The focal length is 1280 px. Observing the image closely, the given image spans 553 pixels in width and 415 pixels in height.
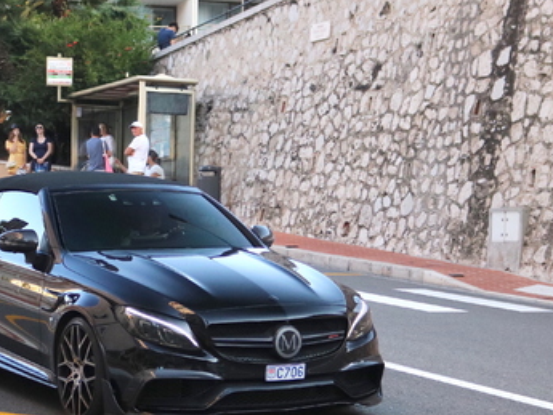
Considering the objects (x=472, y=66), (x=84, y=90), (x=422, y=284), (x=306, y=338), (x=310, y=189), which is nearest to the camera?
(x=306, y=338)

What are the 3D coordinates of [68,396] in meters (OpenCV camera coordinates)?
(-1.21, 1.10, 7.36)

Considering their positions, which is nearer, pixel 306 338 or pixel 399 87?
pixel 306 338

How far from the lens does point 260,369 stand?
688 centimetres

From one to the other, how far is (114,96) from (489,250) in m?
13.1

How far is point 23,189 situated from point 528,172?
39.5 feet

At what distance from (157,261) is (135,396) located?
1.02m

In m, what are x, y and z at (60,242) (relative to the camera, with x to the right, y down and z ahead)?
(-1.35, 0.22, 7.96)

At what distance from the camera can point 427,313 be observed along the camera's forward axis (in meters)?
13.5

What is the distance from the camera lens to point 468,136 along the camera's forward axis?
2100 cm

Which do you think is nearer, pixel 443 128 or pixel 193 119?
pixel 443 128

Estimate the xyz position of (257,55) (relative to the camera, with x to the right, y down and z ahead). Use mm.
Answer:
(-430, -3385, 28649)

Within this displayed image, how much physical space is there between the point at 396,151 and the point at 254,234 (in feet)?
47.3

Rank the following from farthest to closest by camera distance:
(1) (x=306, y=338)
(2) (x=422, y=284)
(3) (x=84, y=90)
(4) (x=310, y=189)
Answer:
(3) (x=84, y=90), (4) (x=310, y=189), (2) (x=422, y=284), (1) (x=306, y=338)

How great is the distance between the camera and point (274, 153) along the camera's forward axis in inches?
1078

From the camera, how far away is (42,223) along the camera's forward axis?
27.1 ft

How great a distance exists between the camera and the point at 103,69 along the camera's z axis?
1284 inches

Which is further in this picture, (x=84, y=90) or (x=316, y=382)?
(x=84, y=90)

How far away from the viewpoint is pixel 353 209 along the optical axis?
24.1 meters

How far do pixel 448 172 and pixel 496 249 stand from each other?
2170 mm

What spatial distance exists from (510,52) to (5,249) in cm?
1363

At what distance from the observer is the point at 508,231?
1938 centimetres

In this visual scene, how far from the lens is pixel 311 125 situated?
26050 mm
